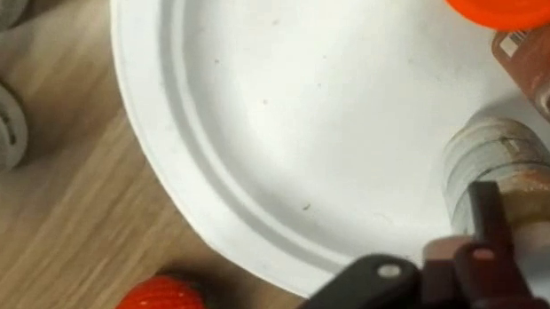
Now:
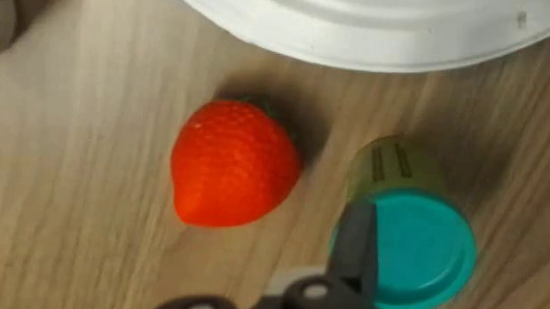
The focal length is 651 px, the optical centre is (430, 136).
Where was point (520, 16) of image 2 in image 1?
hidden
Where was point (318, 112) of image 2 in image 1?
[249, 300]
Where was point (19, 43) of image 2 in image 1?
[15, 171]
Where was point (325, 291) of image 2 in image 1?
on the gripper
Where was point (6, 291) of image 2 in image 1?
out of view
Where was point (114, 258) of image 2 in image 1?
out of view
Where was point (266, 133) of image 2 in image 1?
out of view
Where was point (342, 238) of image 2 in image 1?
on the gripper
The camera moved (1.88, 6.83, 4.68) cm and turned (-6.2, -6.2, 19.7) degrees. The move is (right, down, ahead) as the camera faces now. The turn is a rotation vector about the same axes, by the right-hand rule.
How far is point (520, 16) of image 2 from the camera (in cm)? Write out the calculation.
In image 1: hidden, so can't triangulate
Depth ≈ 22.4 cm
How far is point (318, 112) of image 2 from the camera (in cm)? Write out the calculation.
In image 1: (249, 300)
Lens distortion: small
With the camera's turn undone = (249, 300) rotated by (6.2, 6.2, -19.7) degrees = (376, 263)
Shift in y = 263 - 112 = 151 px
Pixels from centre = 263 - 136 = 127 px
Depth = (focal length · move down - pixels from centre · move ahead) / shift = (651 · 6.83 - 127 · 4.68) / 151 = (4446.33 - 594.36) / 151 = 3851.97 / 151 = 25.5 cm
